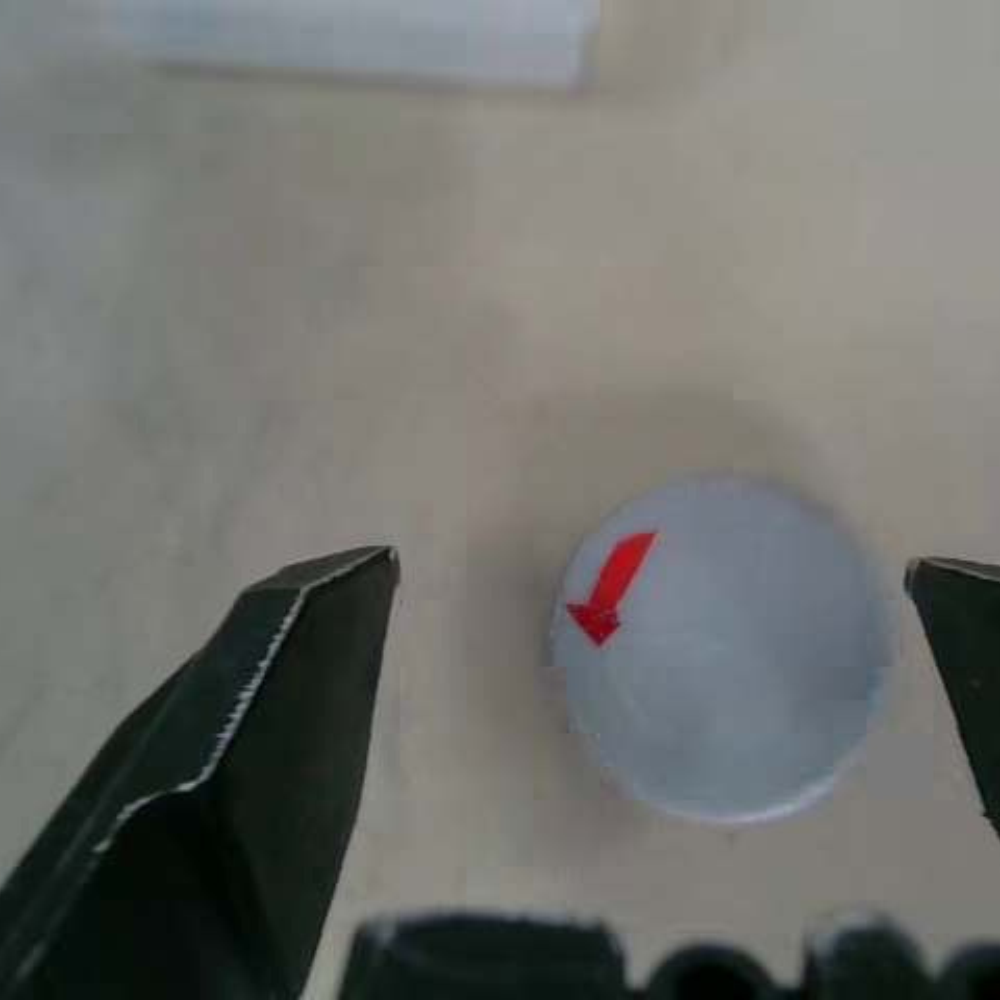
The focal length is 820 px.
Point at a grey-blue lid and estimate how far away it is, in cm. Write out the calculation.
Position in the image: (728, 646)
Endpoints: (675, 816), (759, 482)
Apparent size = √((759 − 675)² + (816 − 482)²) = 344 px
Physical size ≈ 5.0 cm
Distance = focal length × physical size ÷ apparent size = 820 × 5.0 ÷ 344 = 11.9 cm
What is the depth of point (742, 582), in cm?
11.9
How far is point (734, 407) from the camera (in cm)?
14.6
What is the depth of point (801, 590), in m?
0.118
